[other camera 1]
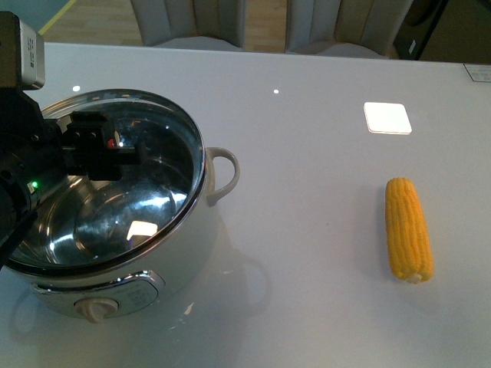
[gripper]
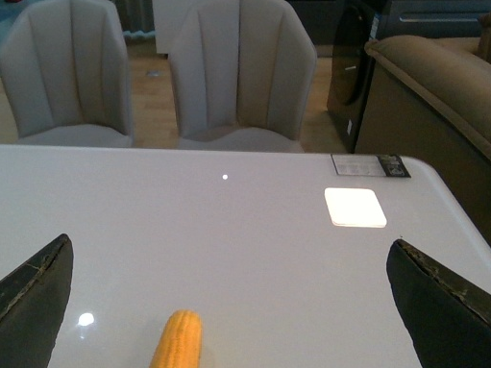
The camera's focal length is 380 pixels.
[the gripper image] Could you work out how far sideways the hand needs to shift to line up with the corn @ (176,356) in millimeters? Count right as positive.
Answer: -30
